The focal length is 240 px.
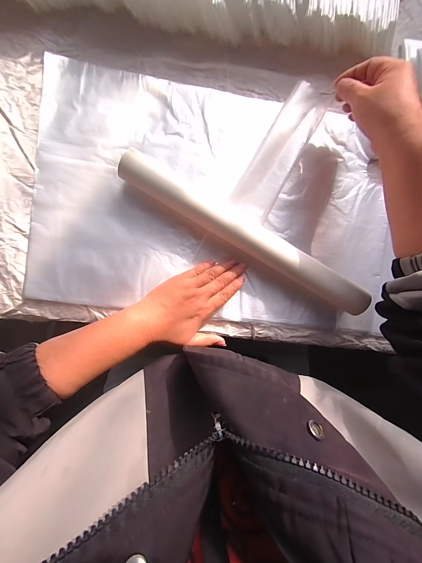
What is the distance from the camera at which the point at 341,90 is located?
0.919ft

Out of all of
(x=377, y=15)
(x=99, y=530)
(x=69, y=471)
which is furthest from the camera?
(x=377, y=15)

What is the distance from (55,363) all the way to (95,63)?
371 millimetres

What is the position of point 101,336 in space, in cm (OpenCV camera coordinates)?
(-12.1, 6.1, 26.1)

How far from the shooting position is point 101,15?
30.7 cm

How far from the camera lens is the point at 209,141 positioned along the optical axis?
1.063ft

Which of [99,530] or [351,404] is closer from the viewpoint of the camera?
[99,530]

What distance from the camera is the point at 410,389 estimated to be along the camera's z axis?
0.20m

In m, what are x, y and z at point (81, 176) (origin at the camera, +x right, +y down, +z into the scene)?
(-0.166, -0.135, 0.303)

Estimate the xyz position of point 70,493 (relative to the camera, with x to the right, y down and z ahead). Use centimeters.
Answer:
(-8.6, 13.1, 14.5)

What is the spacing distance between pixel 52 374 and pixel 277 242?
29.5cm

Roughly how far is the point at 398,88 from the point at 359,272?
0.22 m

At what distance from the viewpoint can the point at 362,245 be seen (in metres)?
0.35

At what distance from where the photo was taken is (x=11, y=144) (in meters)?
0.30

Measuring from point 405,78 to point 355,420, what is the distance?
0.34 m

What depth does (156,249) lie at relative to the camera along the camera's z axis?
32.0cm

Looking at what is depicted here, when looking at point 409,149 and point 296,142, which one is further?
point 296,142

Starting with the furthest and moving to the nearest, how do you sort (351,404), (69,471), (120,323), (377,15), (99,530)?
(377,15) > (120,323) > (351,404) > (69,471) > (99,530)

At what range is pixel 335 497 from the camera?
0.357ft

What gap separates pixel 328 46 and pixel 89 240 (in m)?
0.42

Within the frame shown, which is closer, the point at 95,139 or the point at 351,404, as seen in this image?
the point at 351,404

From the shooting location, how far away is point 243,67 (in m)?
0.33

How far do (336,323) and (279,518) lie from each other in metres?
0.29
